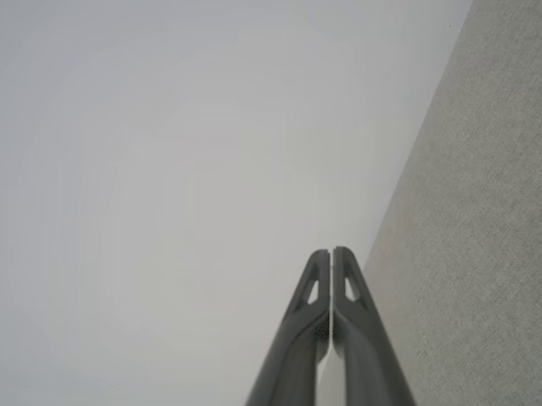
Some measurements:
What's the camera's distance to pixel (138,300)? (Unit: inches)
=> 28.7 inches
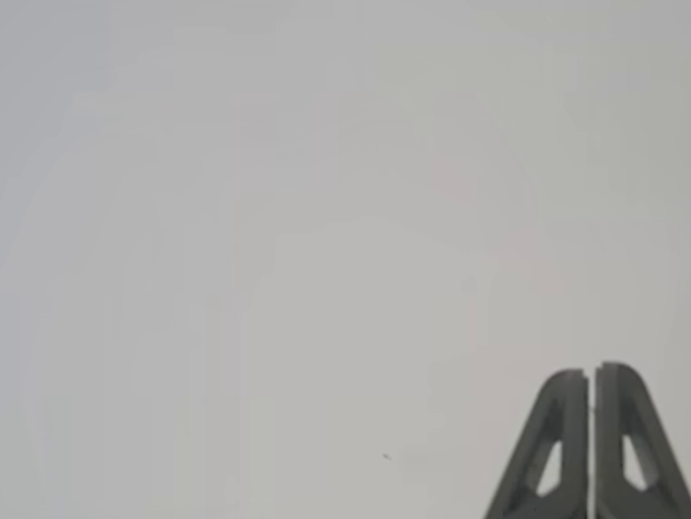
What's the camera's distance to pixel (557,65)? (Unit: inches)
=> 21.5 inches
